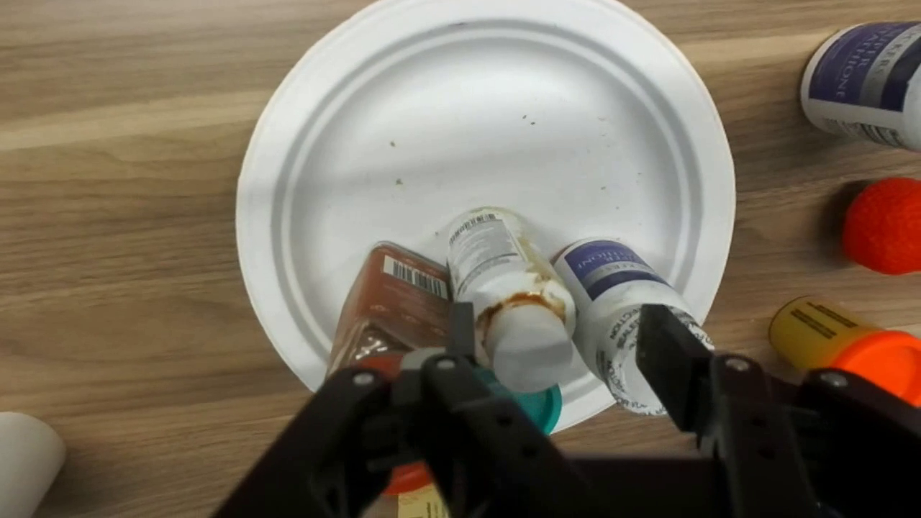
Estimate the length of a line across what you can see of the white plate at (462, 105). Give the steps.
Actual span ≈ 20.6 cm
Edge pixels: (237, 215), (722, 127)
Span in the image = √((722 − 237)² + (215 − 127)²) = 493 px
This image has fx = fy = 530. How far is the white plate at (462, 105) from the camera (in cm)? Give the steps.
Distance = focal length × actual span ÷ span in the image = 530 × 20.6 ÷ 493 = 22.1 cm
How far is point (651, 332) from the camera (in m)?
0.160
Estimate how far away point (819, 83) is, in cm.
22.4
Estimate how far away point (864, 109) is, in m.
0.204
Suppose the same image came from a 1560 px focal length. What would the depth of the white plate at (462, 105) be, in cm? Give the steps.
Distance = focal length × actual span ÷ span in the image = 1560 × 20.6 ÷ 493 = 65.2 cm
